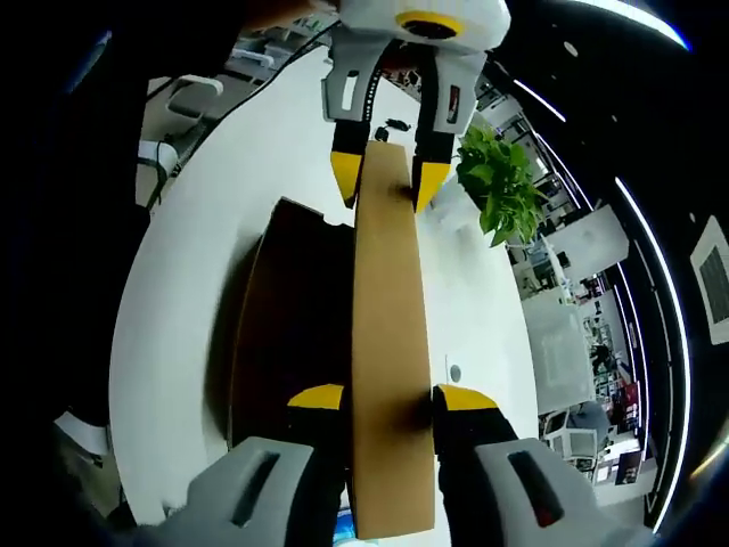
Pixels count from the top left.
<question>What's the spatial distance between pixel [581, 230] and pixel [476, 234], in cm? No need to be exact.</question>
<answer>It comes to 505 cm.</answer>
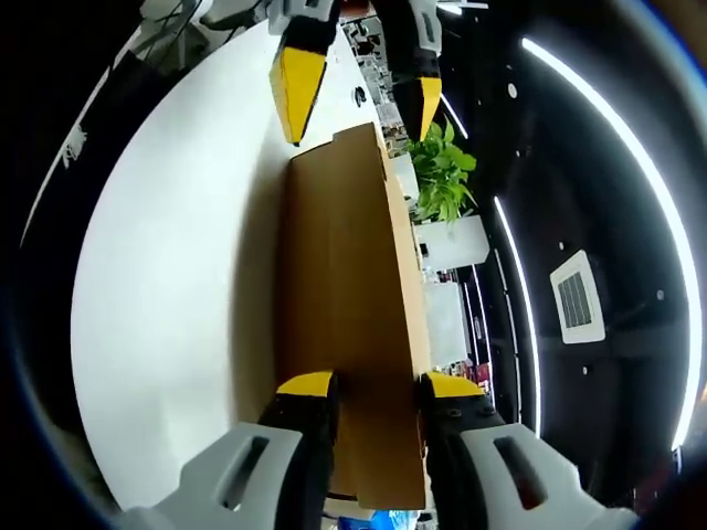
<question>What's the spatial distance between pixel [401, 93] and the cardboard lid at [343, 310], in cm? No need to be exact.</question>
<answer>It comes to 14 cm.</answer>
